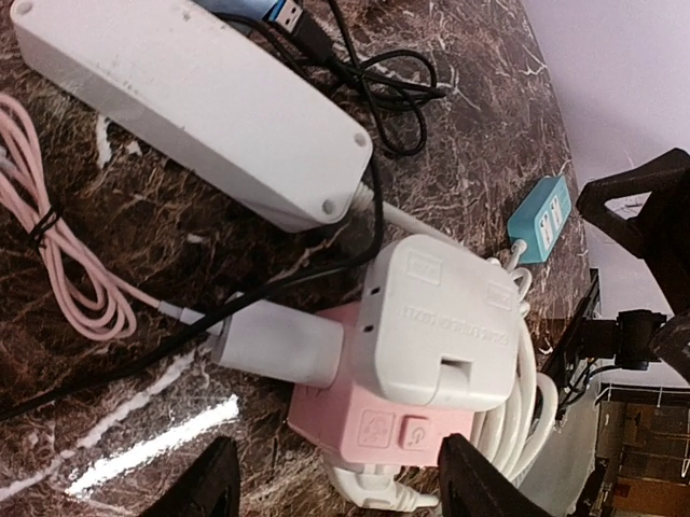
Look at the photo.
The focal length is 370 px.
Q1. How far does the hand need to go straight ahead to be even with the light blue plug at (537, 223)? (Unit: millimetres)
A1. Approximately 246 mm.

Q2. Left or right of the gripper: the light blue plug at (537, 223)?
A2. Right, I think.

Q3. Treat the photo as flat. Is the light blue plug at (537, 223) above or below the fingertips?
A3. In the photo, the light blue plug at (537, 223) is above the fingertips.

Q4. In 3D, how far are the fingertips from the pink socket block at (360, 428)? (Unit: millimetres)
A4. That's about 24 mm.

